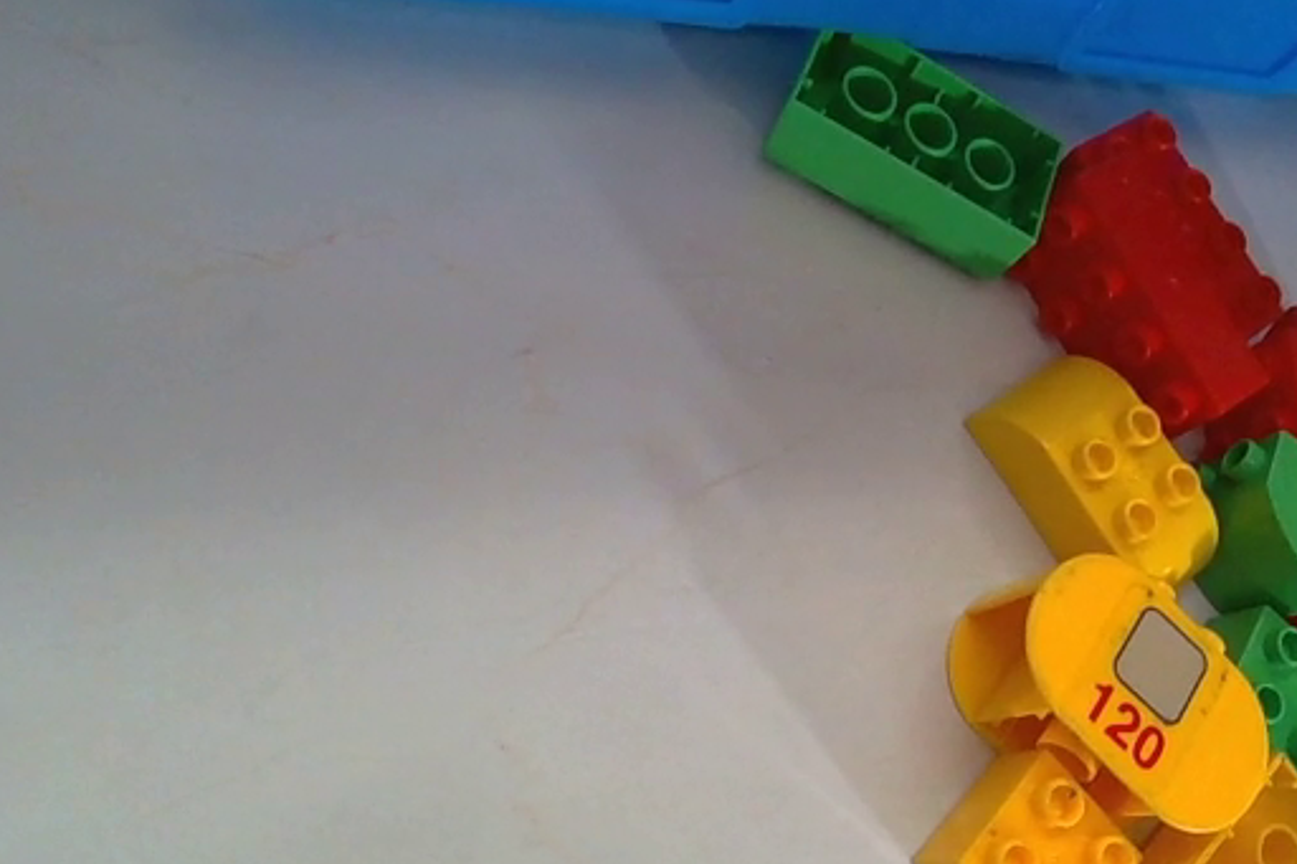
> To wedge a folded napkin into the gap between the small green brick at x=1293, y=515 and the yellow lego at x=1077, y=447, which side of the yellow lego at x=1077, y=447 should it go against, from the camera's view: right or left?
Right.
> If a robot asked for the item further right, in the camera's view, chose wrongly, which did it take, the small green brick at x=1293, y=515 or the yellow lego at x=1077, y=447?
The yellow lego.
